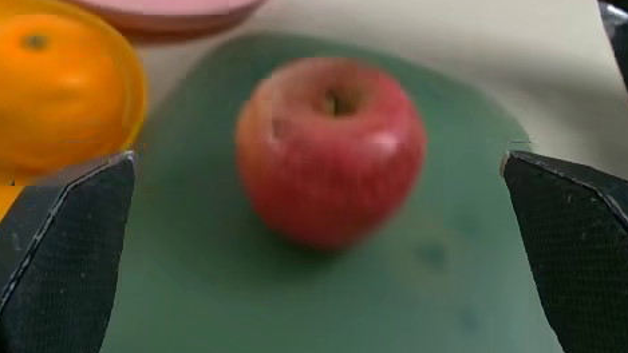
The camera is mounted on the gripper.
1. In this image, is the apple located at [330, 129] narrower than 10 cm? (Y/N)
Y
